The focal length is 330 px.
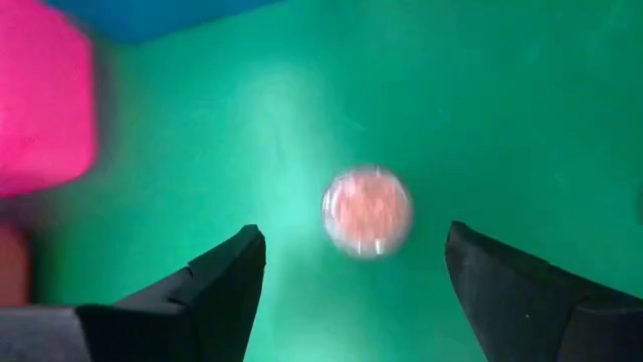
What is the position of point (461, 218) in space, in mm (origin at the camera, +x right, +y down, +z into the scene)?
(75, 18, 176)

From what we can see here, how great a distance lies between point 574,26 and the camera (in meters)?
0.188

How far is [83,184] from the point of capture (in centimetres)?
21.0

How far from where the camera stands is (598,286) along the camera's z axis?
65 millimetres

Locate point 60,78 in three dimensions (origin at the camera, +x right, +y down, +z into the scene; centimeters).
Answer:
(-16.1, -6.5, 19.6)

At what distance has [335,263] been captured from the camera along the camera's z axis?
18.0 cm

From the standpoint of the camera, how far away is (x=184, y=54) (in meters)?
0.218

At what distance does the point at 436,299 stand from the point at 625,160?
0.409ft

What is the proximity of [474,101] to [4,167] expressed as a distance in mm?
265

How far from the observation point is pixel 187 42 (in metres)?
0.219

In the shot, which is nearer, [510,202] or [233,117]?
[510,202]

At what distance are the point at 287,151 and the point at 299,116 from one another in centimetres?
2.3

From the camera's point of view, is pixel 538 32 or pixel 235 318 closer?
pixel 235 318

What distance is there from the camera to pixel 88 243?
7.94 inches

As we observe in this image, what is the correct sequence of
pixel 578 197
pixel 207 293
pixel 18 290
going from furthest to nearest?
pixel 18 290
pixel 578 197
pixel 207 293

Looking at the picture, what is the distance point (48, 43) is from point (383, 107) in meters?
0.203

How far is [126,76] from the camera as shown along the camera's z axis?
221 mm
